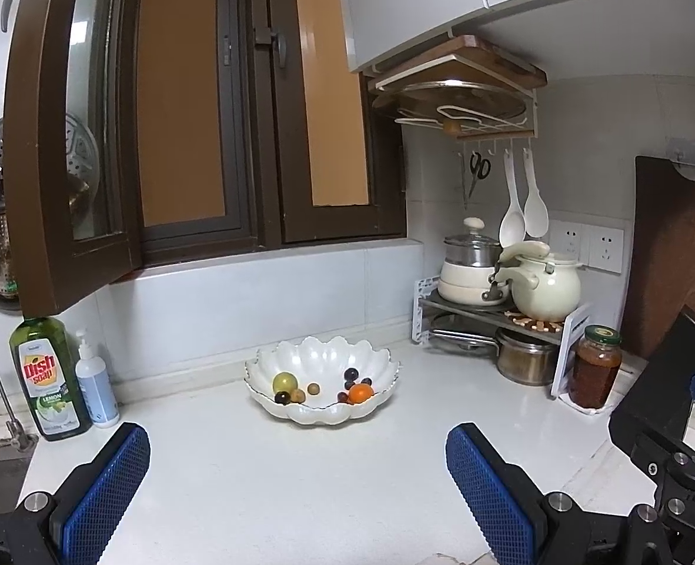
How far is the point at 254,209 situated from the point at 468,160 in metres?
0.529

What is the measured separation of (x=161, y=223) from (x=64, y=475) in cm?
56.5

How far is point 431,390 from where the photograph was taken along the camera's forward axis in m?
0.677

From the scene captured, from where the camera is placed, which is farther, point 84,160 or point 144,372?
point 144,372

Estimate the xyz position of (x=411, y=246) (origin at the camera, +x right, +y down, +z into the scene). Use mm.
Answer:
(164, -92, 913)

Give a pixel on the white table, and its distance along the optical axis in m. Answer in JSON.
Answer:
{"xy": [302, 482], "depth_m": 0.430}

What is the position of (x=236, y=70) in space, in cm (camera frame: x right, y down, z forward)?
(-24.8, -52.4, 74.3)

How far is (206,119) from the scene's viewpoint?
0.748m

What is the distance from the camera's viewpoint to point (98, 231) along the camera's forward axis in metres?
0.521

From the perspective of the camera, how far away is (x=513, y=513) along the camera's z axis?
6.7cm

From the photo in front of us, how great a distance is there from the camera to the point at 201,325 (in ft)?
2.223

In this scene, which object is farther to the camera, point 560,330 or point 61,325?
point 560,330

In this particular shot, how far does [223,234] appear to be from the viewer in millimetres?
810

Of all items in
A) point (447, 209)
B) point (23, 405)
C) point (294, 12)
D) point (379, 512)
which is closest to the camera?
point (379, 512)

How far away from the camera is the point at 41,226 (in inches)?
11.46

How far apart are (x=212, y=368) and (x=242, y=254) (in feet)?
0.824

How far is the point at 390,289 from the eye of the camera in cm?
90.5

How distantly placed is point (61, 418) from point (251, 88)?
30.80 inches
